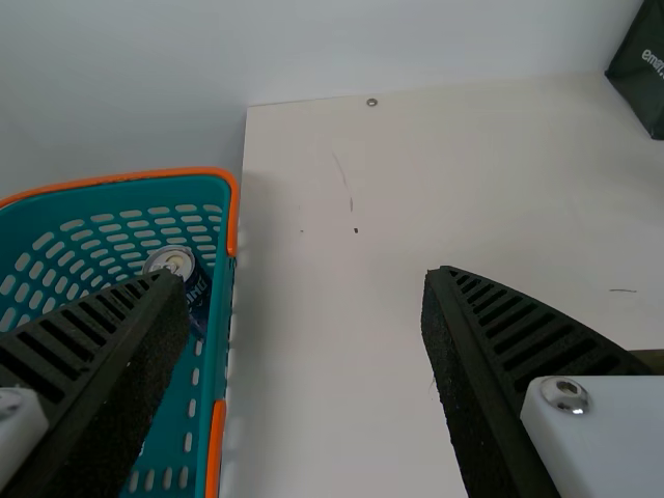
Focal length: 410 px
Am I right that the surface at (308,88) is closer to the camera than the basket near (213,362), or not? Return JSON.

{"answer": false}

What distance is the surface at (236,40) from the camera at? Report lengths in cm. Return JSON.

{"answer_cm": 47.8}

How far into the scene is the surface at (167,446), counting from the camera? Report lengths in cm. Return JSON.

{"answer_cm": 45.5}

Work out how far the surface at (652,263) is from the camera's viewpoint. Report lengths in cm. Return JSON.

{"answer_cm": 38.4}

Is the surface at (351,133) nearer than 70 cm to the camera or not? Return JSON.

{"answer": true}

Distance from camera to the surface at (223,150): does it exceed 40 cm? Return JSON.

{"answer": true}

